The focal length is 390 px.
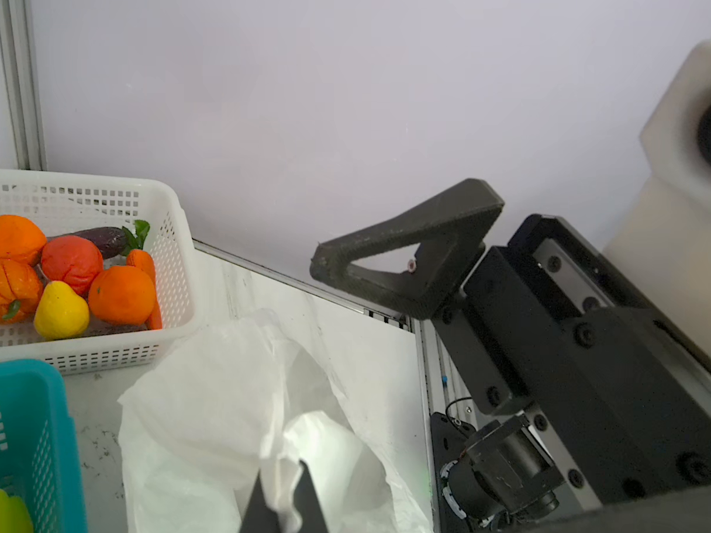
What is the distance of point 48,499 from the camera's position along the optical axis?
0.28 m

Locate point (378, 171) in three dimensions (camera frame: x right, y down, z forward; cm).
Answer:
(3.0, -13.6, 61.8)

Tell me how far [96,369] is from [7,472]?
0.12 metres

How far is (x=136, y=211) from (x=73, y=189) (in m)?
0.09

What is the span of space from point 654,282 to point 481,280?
60 millimetres

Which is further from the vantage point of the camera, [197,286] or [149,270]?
[149,270]

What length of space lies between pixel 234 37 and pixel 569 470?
54.7 centimetres

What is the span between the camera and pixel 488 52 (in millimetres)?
521

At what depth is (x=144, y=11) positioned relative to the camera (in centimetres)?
47.8

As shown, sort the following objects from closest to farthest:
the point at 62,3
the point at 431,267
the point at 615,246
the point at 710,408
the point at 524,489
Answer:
the point at 710,408
the point at 615,246
the point at 431,267
the point at 524,489
the point at 62,3

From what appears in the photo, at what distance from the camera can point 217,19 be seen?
1.602ft

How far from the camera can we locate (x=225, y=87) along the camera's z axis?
1.767 feet

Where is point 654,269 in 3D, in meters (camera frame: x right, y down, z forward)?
(0.093, 0.001, 0.144)

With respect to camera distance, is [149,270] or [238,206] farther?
[238,206]

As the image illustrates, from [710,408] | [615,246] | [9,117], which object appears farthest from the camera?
[9,117]

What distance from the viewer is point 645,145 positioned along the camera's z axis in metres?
0.13

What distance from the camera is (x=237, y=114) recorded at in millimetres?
561

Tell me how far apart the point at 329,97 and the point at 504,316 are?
452 millimetres

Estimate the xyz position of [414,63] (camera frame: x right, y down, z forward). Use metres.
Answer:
(0.071, -0.245, 0.527)

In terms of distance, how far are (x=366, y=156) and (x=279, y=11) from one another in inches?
8.54

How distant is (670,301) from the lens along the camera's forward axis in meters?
0.14

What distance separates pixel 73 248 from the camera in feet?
1.41
